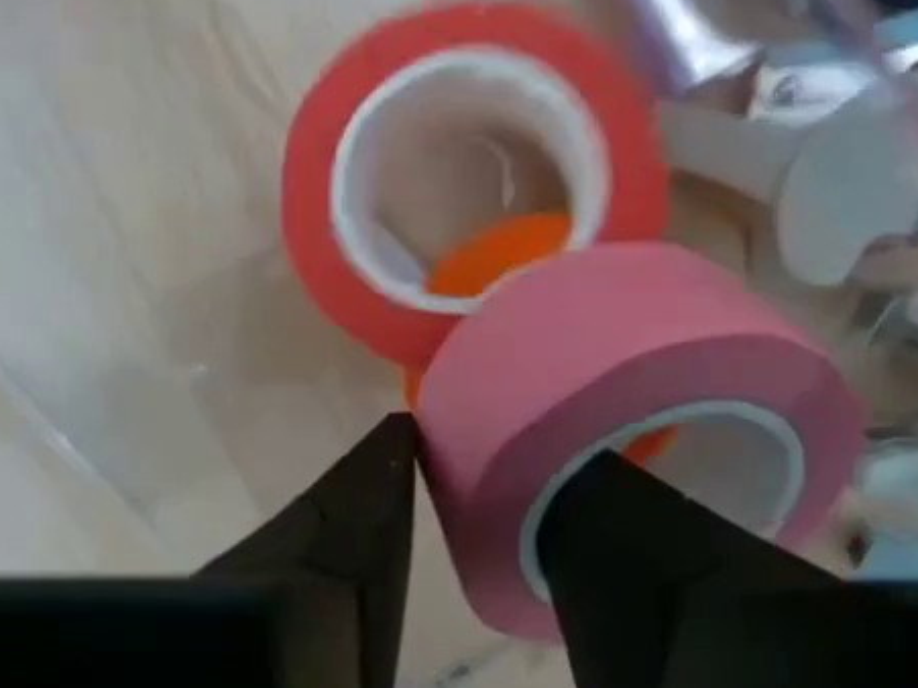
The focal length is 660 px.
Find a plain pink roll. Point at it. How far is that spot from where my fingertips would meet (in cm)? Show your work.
Where the fingertips would meet: pixel (478, 444), depth ~ 10.9 cm
Plain pink roll: pixel (623, 336), depth ~ 8.0 cm
Ahead = object depth - fingertip depth = 8.0 - 10.9 = -2.9 cm
Right of the fingertips ~ 1.5 cm
Down from the fingertips ~ -1.8 cm
Straight-line distance = sqrt(ahead**2 + right**2 + down**2) = sqrt((-2.9)**2 + 1.5**2 + (-1.8)**2) = 3.7 cm
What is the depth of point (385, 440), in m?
0.092
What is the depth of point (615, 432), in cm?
8.2
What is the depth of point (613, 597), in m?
0.072
